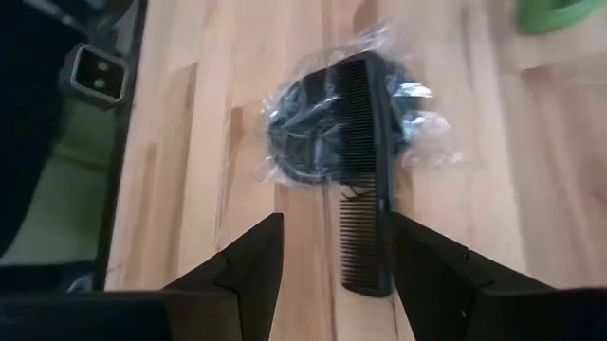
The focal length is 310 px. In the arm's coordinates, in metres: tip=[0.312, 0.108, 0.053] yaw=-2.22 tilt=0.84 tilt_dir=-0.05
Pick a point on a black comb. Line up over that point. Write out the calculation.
Black comb: pixel (365, 180)
Where the gripper would land: (393, 236)
Gap right in the image ≈ -0.008 m
Gap up in the image ≈ 0.028 m
Image right, in the arm's axes = (cos(yaw), sin(yaw)) = (cos(-2.22), sin(-2.22)) = (-0.605, -0.797)
Image up, in the arm's axes = (-sin(yaw), cos(yaw)) = (0.797, -0.605)
Move = gap right · image right + gap up · image up = -0.008 · (-0.605, -0.797) + 0.028 · (0.797, -0.605) = (0.027, -0.011) m
New position = tip + move = (0.312, 0.108) + (0.027, -0.011) = (0.339, 0.097) m
Distance to move = √(0.027² + (-0.011)²) = 0.029 m
Lined up before moving (within 0.02 m)? 0.029 ≥ 0.02, so no
